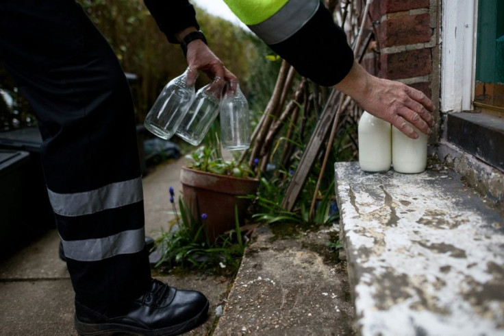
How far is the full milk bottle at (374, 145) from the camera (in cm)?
139.7
